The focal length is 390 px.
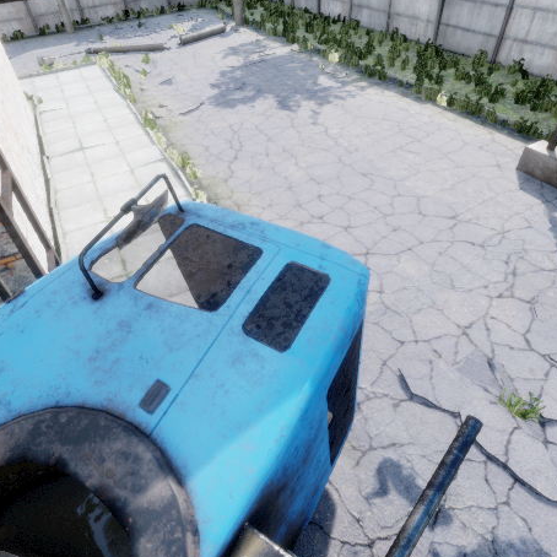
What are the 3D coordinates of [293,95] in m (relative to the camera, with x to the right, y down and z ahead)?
(0.51, -6.49, 13.47)

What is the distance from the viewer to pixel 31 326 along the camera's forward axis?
266 cm

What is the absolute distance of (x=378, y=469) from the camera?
16.4ft

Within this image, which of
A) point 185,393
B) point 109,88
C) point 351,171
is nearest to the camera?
point 185,393

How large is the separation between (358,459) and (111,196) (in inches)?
308

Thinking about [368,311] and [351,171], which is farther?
[351,171]

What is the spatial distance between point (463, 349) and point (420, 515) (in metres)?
3.63

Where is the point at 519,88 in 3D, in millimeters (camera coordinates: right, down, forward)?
(7355, -5860, 12264)

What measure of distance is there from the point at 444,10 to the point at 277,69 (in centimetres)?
697

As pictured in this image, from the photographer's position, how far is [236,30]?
794 inches

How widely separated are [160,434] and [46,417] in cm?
69

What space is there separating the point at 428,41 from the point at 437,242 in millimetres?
12375

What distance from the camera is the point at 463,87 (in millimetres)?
13289

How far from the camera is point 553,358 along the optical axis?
5.99m

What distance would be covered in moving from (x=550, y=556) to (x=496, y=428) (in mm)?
1281

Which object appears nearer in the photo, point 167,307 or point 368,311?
point 167,307

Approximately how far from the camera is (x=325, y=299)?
2553 millimetres

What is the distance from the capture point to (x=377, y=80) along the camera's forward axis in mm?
14095

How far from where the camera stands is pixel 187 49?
1820 centimetres

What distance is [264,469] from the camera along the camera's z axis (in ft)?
6.70

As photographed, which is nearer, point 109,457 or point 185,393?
point 109,457

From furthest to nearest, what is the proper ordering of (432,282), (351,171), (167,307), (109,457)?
(351,171)
(432,282)
(167,307)
(109,457)

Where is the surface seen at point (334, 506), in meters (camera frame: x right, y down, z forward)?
(0.61, 2.57, 4.73)
